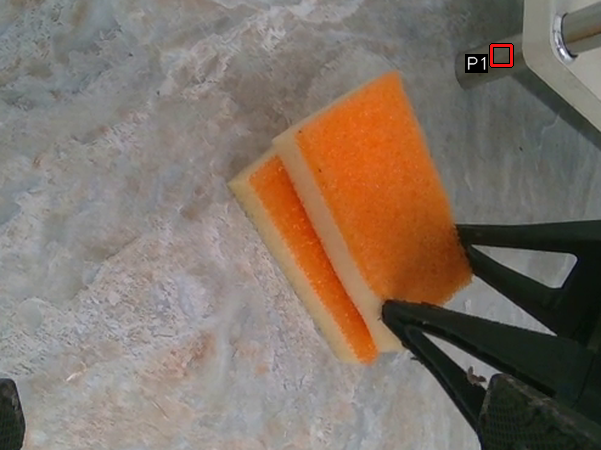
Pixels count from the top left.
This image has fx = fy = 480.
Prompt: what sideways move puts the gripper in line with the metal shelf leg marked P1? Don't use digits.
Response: one hundred sixty-five millimetres right

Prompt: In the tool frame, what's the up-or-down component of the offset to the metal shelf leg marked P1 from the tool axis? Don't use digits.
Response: thirty-eight millimetres up

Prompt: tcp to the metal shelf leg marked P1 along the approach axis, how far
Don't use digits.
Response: two hundred fifty-nine millimetres

